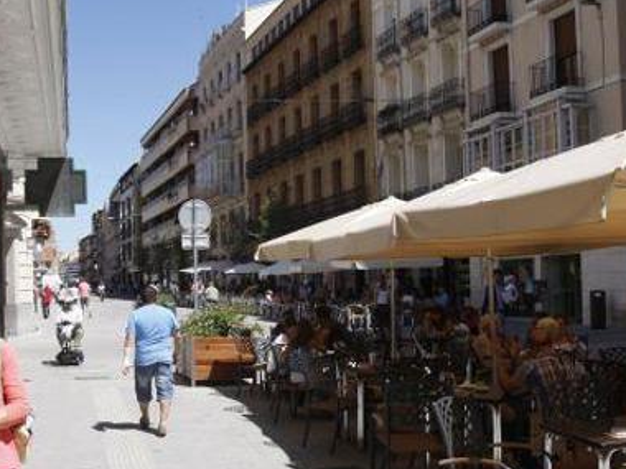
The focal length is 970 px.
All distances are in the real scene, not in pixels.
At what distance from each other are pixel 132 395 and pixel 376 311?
11.1 metres

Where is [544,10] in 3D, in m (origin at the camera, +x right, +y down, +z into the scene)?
(6.85, -6.61, 28.43)

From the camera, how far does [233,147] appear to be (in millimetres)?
65013

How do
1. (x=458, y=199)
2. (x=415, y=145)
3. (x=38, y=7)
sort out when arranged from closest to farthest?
(x=458, y=199) < (x=38, y=7) < (x=415, y=145)

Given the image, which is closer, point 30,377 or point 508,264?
point 30,377

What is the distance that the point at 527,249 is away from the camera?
1014 centimetres

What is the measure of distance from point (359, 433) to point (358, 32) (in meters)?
36.4

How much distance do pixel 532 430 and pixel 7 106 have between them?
8165 millimetres

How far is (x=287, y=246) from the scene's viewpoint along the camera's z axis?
11.2m

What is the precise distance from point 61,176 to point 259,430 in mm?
8411

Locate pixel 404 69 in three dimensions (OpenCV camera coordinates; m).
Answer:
(3.68, -6.55, 38.72)

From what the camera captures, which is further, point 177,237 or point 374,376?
point 177,237

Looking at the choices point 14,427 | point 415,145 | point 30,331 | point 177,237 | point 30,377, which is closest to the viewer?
point 14,427

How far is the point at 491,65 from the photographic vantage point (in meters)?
31.8

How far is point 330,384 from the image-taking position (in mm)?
9372

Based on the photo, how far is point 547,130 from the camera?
27.4 metres

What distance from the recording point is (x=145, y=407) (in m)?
9.83

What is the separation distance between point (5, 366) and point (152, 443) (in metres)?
5.43

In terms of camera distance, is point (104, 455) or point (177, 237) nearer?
point (104, 455)

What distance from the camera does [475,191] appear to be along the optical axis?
646 centimetres

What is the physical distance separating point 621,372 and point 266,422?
4.71 metres

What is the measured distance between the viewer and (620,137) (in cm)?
523

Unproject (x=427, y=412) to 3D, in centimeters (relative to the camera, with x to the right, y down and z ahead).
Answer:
(81, 125, 671)
